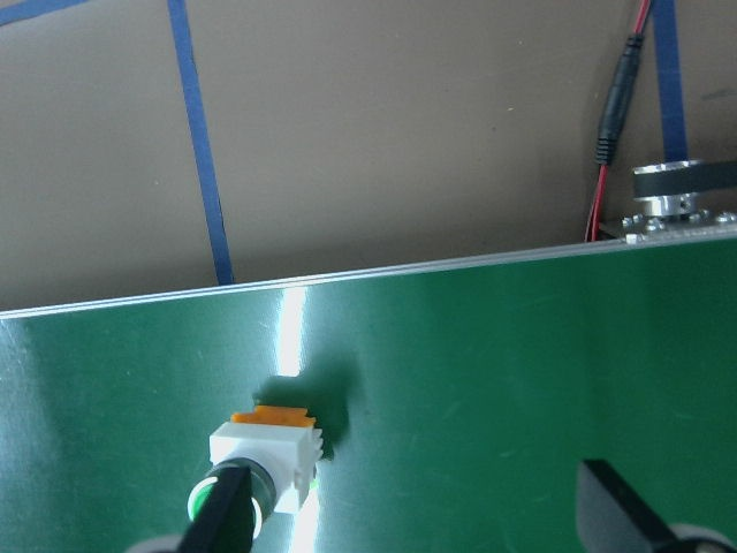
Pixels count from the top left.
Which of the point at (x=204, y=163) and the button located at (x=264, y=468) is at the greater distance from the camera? The point at (x=204, y=163) is farther.
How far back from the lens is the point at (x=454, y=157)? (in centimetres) Close to 27.6 centimetres.
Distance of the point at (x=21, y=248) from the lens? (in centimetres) Approximately 33.4 centimetres.
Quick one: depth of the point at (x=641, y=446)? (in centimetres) 21.2 centimetres from the camera.
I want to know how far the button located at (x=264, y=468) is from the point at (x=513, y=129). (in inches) Approximately 7.8 inches.
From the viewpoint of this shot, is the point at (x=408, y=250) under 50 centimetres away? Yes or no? yes
